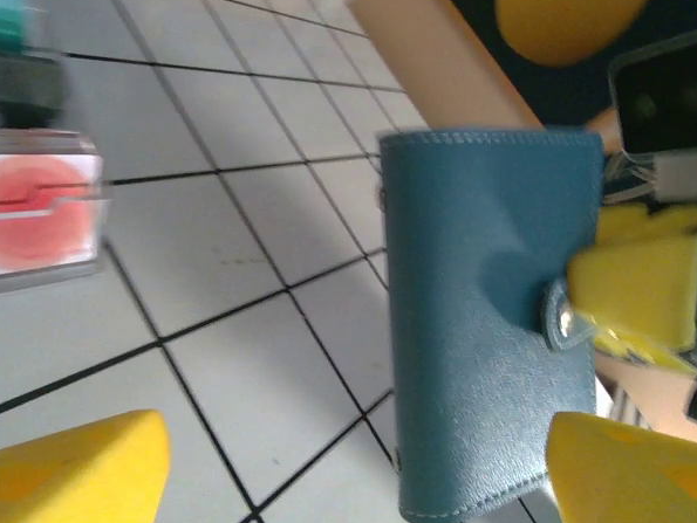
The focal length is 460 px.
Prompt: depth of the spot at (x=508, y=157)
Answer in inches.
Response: 4.7 in

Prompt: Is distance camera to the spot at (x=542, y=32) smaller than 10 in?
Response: No

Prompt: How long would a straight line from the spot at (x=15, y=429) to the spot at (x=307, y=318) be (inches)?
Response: 6.9 in

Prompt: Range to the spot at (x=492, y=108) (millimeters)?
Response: 649 mm

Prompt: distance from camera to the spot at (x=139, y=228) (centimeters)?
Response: 27.0 cm

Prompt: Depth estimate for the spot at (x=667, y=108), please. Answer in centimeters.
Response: 18.0 cm

